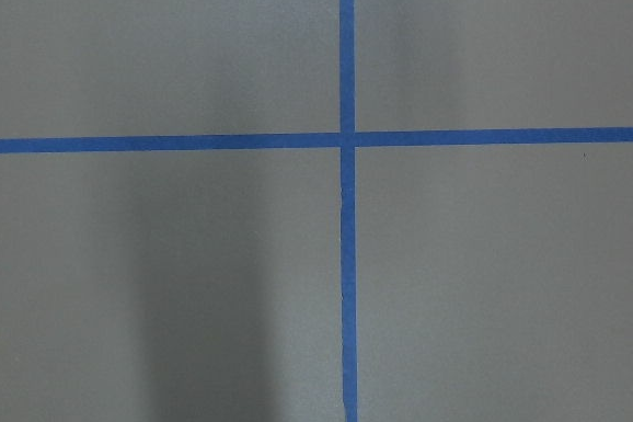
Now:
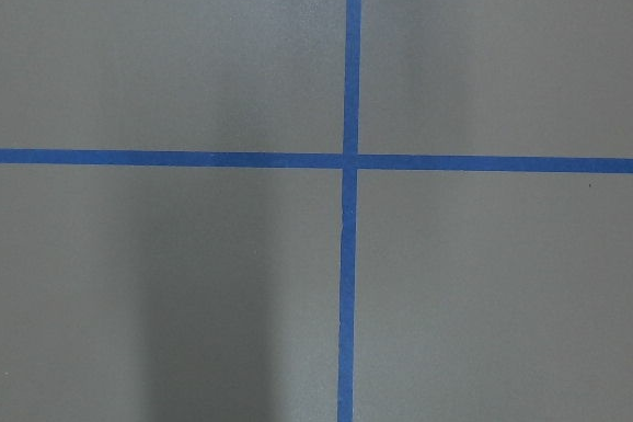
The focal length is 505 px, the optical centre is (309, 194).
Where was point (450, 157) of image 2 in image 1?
[446, 132]
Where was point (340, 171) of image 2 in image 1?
[337, 150]
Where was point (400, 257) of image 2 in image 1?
[399, 232]
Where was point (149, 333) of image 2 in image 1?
[156, 314]
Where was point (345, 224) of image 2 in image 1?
[344, 201]
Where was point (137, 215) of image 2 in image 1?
[140, 199]
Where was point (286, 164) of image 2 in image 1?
[284, 145]
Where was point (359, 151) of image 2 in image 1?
[357, 129]
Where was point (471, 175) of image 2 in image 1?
[467, 150]
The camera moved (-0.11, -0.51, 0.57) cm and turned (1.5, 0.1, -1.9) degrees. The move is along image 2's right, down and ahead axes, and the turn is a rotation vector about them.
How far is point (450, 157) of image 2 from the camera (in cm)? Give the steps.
In image 1: (446, 132)
Lens distortion: small
With the camera's turn undone = (446, 132) rotated by (-1.5, -0.1, 1.9) degrees = (446, 150)
Disparity in y = 150 - 157 = -7 px, too small to triangulate
Depth: about 34.1 cm
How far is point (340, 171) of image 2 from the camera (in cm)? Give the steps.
In image 1: (337, 150)
Lens distortion: small
With the camera's turn undone = (337, 150) rotated by (-1.5, -0.1, 1.9) degrees = (337, 164)
Disparity in y = 164 - 171 = -7 px, too small to triangulate
Depth: about 34.3 cm
